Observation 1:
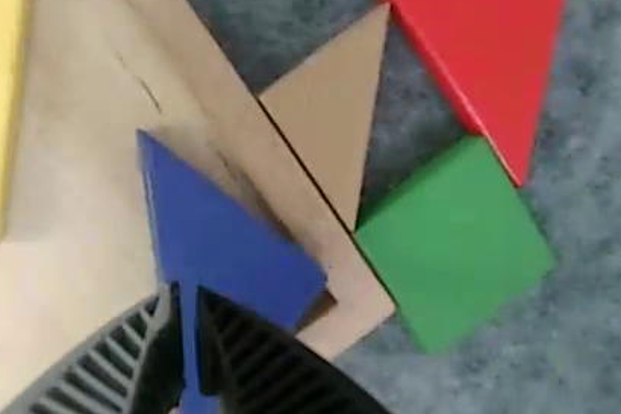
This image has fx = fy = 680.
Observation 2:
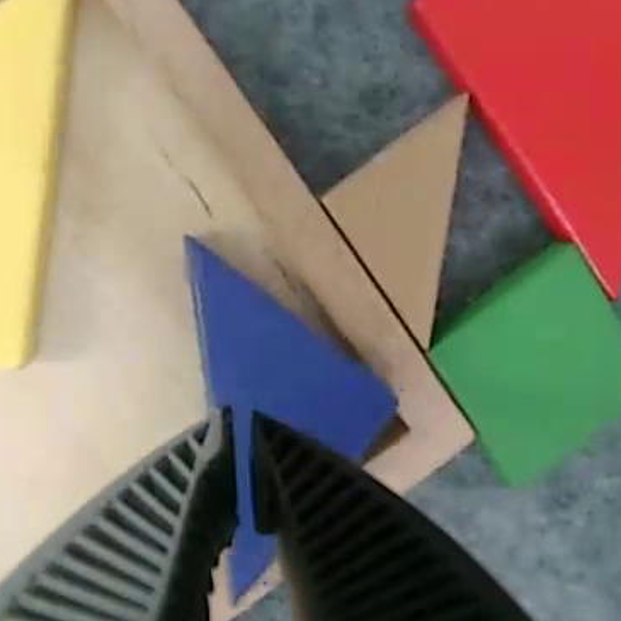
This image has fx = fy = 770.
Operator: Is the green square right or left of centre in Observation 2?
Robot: right
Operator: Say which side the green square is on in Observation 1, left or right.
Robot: right
